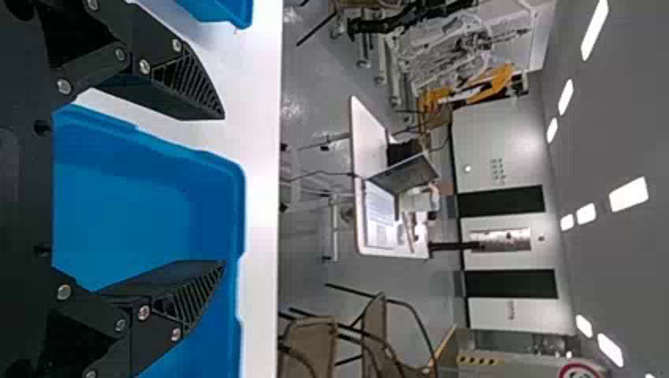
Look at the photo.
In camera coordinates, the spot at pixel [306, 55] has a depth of 2.53 metres.
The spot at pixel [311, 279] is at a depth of 2.22 metres.
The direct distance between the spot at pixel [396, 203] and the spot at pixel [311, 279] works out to 0.92 metres.
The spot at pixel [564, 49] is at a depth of 6.33 metres.
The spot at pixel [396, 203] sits 1.61 metres from the camera.
